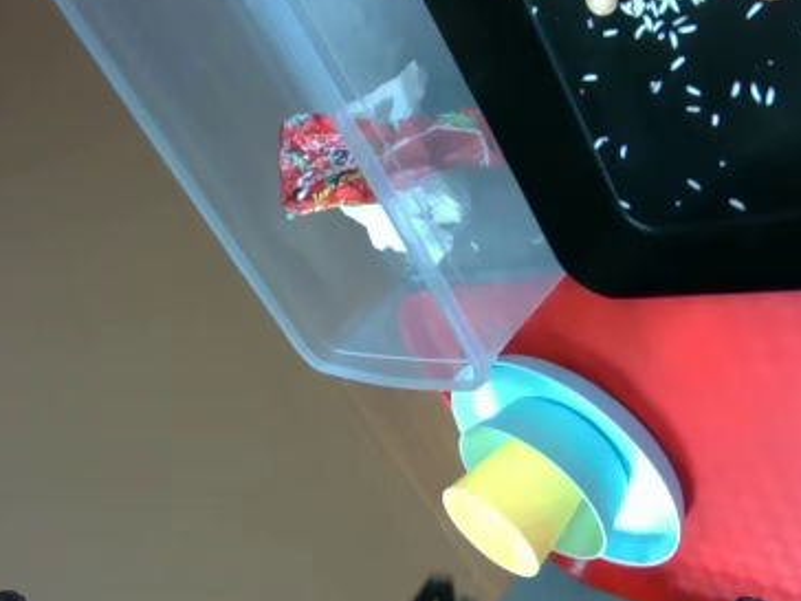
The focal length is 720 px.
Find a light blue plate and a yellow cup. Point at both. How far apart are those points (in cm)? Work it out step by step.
Light blue plate: at (643, 531), depth ≈ 47.1 cm
Yellow cup: at (511, 505), depth ≈ 43.0 cm
Gap in the image plane ≈ 9.9 cm
Depth gap = 47.1 - 43.0 = 4.1 cm
Distance = sqrt(gap in the image plane^2 + depth gap^2) = sqrt(9.9^2 + 4.1^2) = 10.7 cm
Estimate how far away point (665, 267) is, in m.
0.31
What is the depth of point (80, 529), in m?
0.62
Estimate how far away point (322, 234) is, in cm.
45.8
